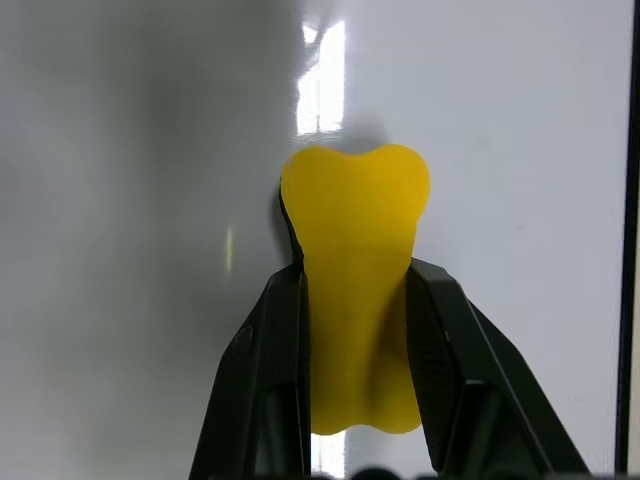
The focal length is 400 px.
From the look of it, the yellow eraser at (355, 251) is 8.5cm from the camera.
The distance between the camera and the spot at pixel (263, 230) comes out to 10.1cm.
In terms of distance to the camera, between the spot at pixel (487, 328) and the spot at pixel (167, 159) the larger belongs to the spot at pixel (167, 159).
The yellow eraser at (355, 251) and the spot at pixel (314, 353) sit about 2.4cm from each other.
The scene depth at the spot at pixel (131, 192) is 9.5cm.
Checking the spot at pixel (314, 353) against the spot at pixel (470, 127), the farther from the camera turns out to be the spot at pixel (470, 127).
